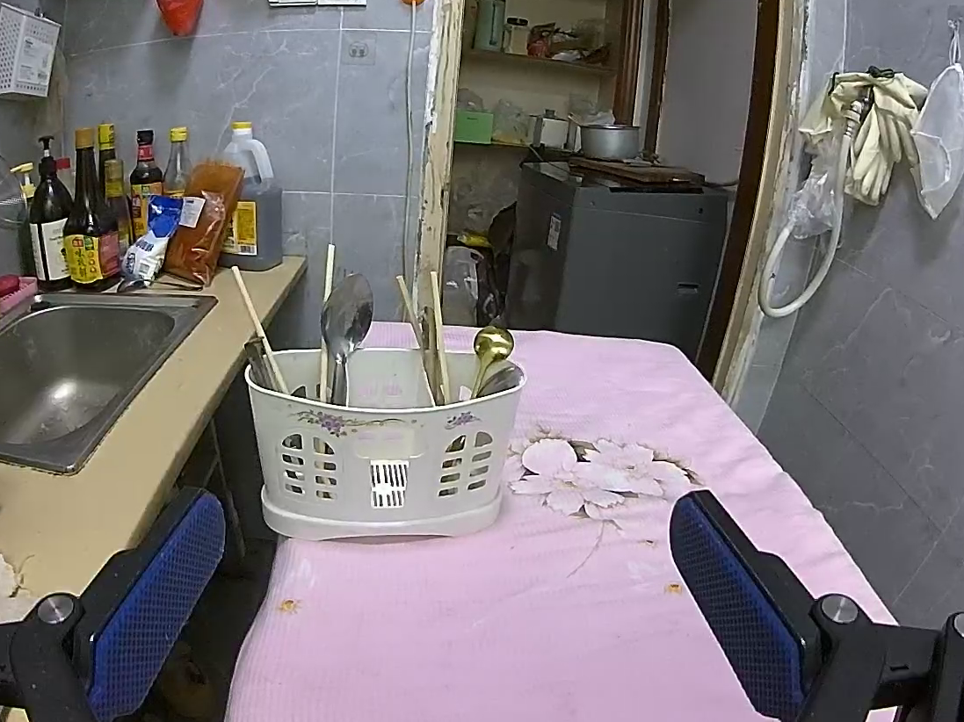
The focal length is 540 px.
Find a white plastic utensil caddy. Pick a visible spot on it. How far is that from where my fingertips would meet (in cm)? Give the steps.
Where the fingertips would meet: pixel (447, 480), depth ≈ 13.1 cm
White plastic utensil caddy: pixel (370, 466), depth ≈ 34.3 cm
Forward = object depth - fingertip depth = 34.3 - 13.1 = 21.2 cm
Right of the fingertips ≈ -5.1 cm
Down from the fingertips ≈ 4.8 cm
Total distance = √(forward² + right² + down²) = √(21.2² + (-5.1)² + 4.8²) = 22.3 cm
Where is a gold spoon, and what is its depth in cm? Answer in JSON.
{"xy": [492, 343], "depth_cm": 38.9}
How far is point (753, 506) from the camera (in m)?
0.426
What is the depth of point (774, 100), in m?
0.906
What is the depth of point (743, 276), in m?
1.064
